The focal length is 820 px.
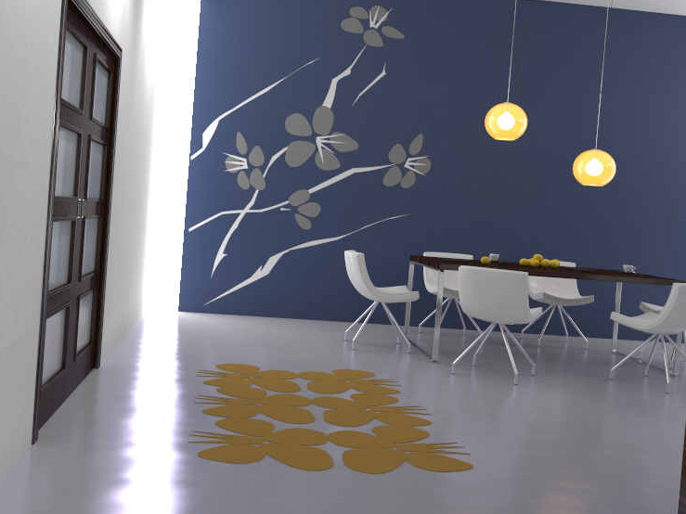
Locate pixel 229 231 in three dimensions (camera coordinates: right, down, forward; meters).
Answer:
(-1.15, -0.26, 8.31)

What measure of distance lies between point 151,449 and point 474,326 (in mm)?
5517

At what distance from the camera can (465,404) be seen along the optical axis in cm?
512

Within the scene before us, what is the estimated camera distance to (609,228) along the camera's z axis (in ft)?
29.0

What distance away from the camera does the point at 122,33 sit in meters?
5.26

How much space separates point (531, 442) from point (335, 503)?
1.54 m

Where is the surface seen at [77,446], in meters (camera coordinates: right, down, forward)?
(-1.17, 0.83, 3.61)

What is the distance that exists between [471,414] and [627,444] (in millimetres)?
870

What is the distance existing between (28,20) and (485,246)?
6317 millimetres

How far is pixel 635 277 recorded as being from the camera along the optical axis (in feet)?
22.0

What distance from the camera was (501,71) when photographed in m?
8.58

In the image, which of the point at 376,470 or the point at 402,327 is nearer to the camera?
the point at 376,470

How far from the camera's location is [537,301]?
317 inches

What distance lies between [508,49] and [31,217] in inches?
252

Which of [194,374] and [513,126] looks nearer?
[194,374]

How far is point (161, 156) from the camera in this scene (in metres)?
8.42

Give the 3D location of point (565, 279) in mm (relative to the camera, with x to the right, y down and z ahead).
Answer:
(2235, 226, 8336)

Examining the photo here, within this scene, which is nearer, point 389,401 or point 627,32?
point 389,401

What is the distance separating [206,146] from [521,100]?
330 centimetres

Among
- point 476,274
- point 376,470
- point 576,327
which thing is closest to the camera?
point 376,470

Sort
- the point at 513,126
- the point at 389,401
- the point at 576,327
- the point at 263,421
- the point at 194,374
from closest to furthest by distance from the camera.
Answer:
the point at 263,421, the point at 389,401, the point at 194,374, the point at 513,126, the point at 576,327

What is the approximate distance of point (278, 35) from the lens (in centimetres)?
826

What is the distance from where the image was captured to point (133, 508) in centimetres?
295
